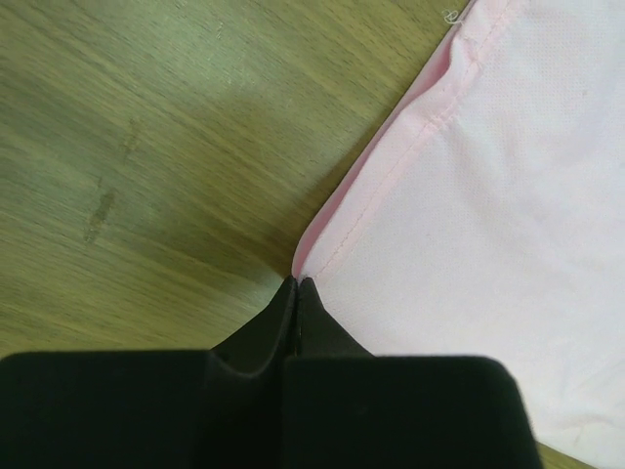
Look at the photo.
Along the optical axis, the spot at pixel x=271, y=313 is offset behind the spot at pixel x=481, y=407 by 7.6 cm.
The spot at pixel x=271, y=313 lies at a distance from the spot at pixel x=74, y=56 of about 11.1 cm.
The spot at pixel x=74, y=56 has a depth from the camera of 12.9 cm.
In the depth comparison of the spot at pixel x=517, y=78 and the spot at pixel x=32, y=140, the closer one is the spot at pixel x=32, y=140.
